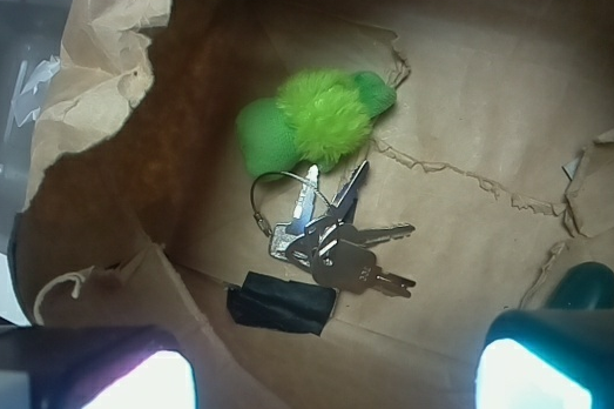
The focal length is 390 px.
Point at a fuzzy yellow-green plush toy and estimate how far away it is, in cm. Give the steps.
Pixel: (321, 114)
Edges: (236, 127), (377, 116)
Size in the image = sqrt((377 - 236)^2 + (127 - 116)^2) = 141 px
True size: about 6.6 cm
Distance from the camera = focal length * true size / size in the image = 390 * 6.6 / 141 = 18.3 cm
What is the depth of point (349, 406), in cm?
20.1
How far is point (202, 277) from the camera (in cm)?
21.1
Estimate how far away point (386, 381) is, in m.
0.198
